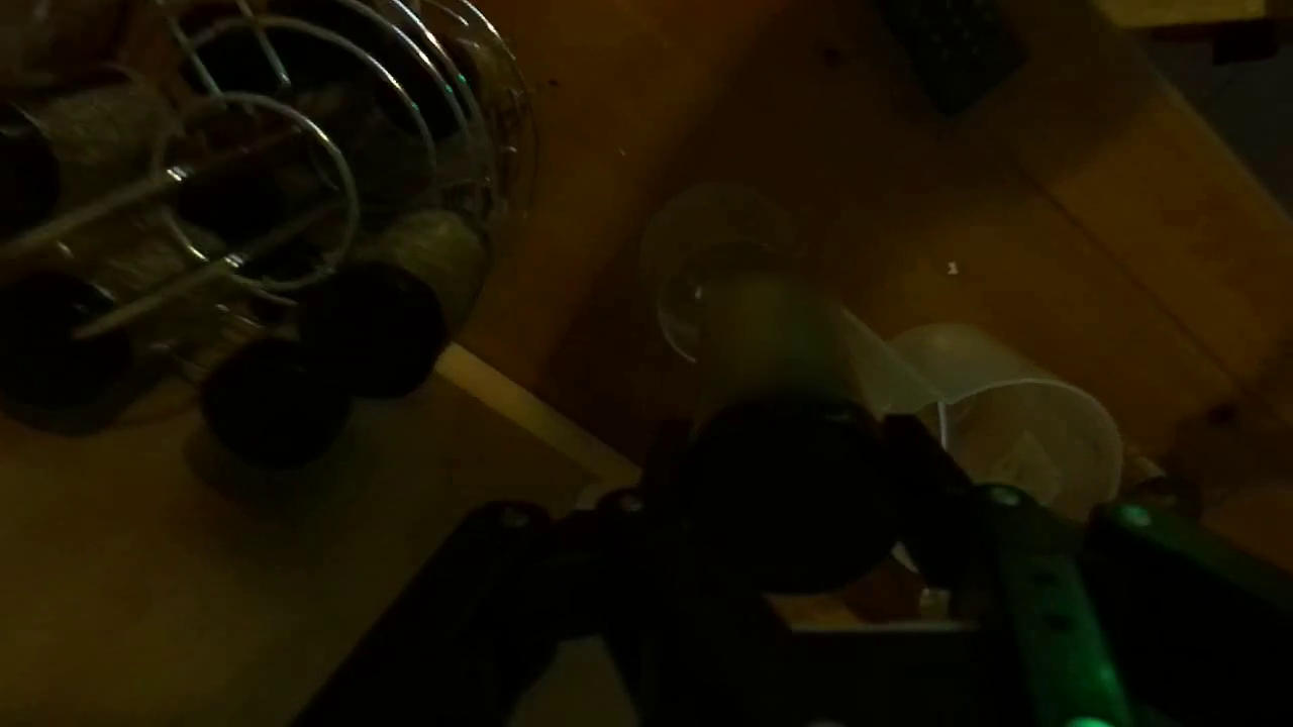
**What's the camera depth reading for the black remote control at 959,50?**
15.7 inches

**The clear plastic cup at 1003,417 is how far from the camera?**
17.6 inches

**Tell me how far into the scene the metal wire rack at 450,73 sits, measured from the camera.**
12.3 inches

